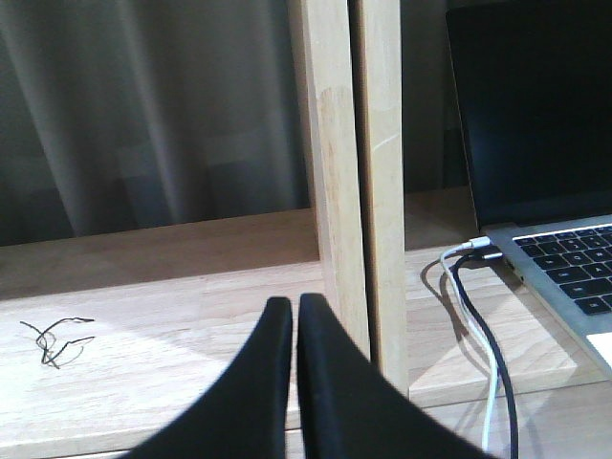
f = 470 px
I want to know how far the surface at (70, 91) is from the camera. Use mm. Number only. 577
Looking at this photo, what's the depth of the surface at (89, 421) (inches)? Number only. 12.5
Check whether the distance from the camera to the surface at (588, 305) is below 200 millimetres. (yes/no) No
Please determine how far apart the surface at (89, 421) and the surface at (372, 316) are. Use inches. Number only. 7.9
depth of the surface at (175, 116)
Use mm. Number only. 603
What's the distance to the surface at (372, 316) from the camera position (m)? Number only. 0.292
